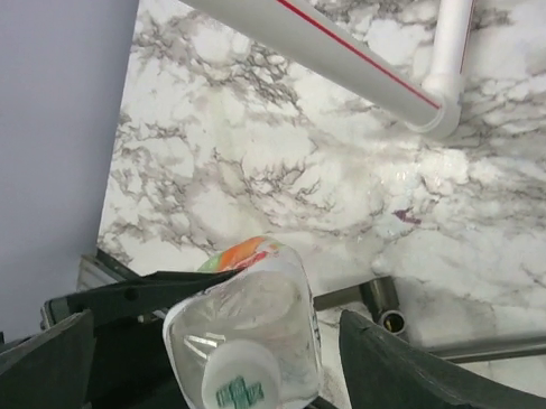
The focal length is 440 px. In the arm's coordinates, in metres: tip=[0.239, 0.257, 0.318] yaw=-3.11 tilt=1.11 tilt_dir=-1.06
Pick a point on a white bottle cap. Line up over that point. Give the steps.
White bottle cap: pixel (242, 374)
Where the gripper would land: (474, 297)
Gap right in the image ≈ -0.004 m
Gap up in the image ≈ -0.021 m
Image right, in the arm's axes = (cos(yaw), sin(yaw)) = (cos(-3.11), sin(-3.11)) = (-1.000, -0.032)
Image up, in the arm's axes = (-sin(yaw), cos(yaw)) = (0.032, -1.000)
Move = gap right × image right + gap up × image up = -0.004 × (-1.000, -0.032) + (-0.021) × (0.032, -1.000) = (0.003, 0.021) m
Target = tip + move = (0.239, 0.257) + (0.003, 0.021) = (0.242, 0.278) m
Distance to move = √(0.003² + 0.021²) = 0.021 m
Lined up before moving (within 0.02 m)? 0.021 ≥ 0.02, so no
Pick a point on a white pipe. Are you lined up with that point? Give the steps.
White pipe: pixel (279, 20)
Where the gripper would land: (474, 297)
Gap right in the image ≈ -0.003 m
Gap up in the image ≈ 0.127 m
Image right, in the arm's axes = (cos(yaw), sin(yaw)) = (cos(-3.11), sin(-3.11)) = (-1.000, -0.032)
Image up, in the arm's axes = (-sin(yaw), cos(yaw)) = (0.032, -1.000)
Move = gap right × image right + gap up × image up = -0.003 × (-1.000, -0.032) + 0.127 × (0.032, -1.000) = (0.007, -0.127) m
Target = tip + move = (0.239, 0.257) + (0.007, -0.127) = (0.246, 0.130) m
Distance to move = √(0.007² + (-0.127)²) = 0.127 m
Lined up (within 0.02 m)? 0.127 ≥ 0.02, so no
